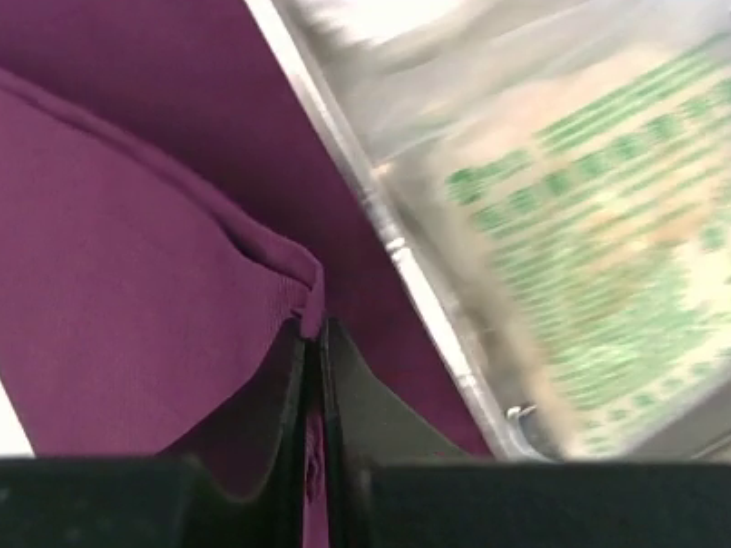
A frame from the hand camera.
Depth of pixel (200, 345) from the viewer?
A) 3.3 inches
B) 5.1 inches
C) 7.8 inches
C
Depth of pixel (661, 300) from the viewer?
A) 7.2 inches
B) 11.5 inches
A
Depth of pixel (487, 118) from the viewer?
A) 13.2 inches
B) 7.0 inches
B
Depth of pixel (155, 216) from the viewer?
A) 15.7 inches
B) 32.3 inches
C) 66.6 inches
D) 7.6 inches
D
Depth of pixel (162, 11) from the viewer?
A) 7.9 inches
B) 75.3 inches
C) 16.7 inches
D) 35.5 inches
A
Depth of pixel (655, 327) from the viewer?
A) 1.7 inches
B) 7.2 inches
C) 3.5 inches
B
